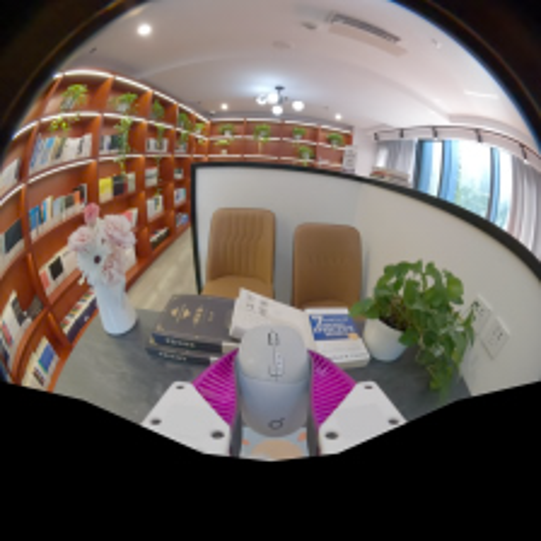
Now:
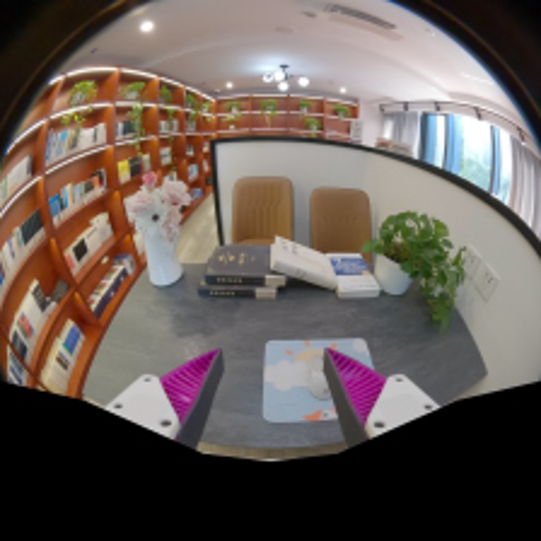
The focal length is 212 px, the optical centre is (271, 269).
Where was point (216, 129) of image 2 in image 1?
[207, 152]
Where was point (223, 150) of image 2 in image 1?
[204, 177]
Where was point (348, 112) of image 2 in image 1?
[342, 140]
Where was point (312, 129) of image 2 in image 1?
[305, 158]
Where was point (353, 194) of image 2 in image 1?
[342, 231]
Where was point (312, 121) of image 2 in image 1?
[305, 150]
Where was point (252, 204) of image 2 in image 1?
[230, 238]
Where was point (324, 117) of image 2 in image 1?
[318, 145]
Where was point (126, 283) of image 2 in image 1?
hidden
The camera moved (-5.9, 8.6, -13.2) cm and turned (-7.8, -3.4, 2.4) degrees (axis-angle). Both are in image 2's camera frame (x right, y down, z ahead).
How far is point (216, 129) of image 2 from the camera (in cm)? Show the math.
Same point in image 1: (207, 152)
Lens distortion: too large to triangulate
Estimated depth ~ 367.1 cm
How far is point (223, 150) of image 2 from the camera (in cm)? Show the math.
Same point in image 1: (204, 177)
Lens distortion: too large to triangulate
Estimated depth ~ 129.8 cm
